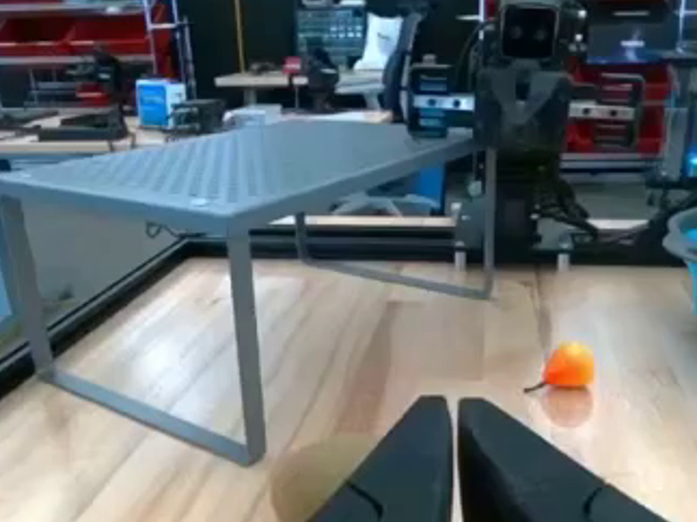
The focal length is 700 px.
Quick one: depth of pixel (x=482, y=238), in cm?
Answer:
72.9
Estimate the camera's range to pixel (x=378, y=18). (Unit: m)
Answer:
4.427
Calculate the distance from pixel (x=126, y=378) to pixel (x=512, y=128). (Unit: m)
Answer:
0.343
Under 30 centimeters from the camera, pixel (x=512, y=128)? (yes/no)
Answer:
no
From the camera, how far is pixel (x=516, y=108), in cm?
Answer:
51.7
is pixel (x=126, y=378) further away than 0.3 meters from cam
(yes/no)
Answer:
yes
